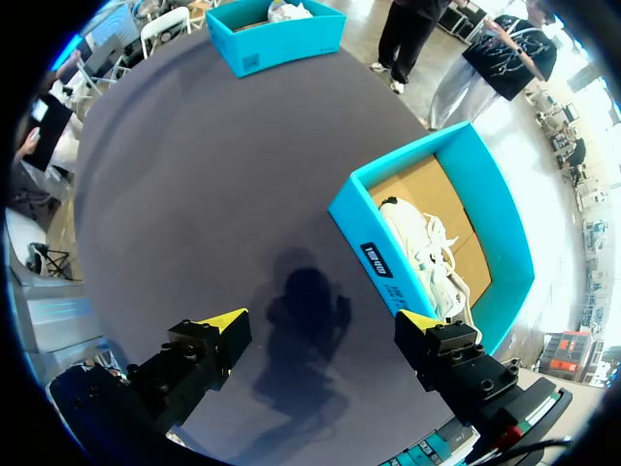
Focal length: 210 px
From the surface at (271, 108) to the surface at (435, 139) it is 325mm.
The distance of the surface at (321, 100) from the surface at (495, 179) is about 400mm.
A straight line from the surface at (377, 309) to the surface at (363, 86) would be 510mm long.
